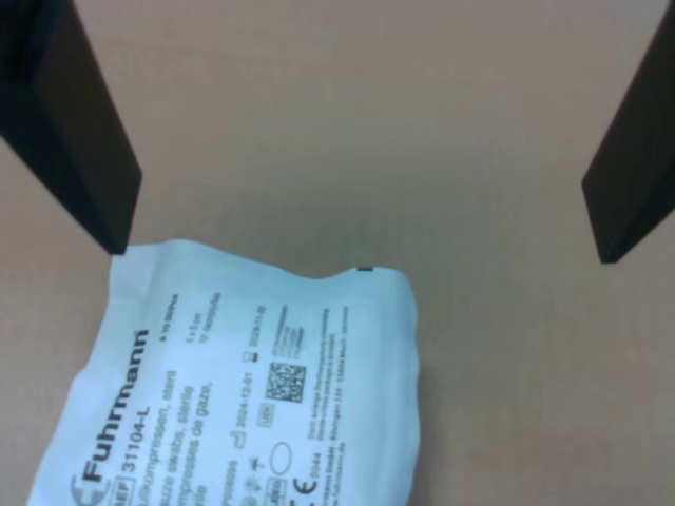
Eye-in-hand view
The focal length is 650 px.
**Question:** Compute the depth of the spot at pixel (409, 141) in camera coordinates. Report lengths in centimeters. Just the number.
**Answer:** 22.4

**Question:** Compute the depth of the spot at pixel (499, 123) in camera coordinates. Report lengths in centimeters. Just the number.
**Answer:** 23.0

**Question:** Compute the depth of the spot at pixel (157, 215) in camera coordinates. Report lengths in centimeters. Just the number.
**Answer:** 20.5

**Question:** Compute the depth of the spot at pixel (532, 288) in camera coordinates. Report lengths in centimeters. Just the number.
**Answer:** 20.0

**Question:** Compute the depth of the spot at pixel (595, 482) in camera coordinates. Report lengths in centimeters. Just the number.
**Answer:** 17.3

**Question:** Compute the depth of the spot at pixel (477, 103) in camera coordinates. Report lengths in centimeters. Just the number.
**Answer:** 23.4

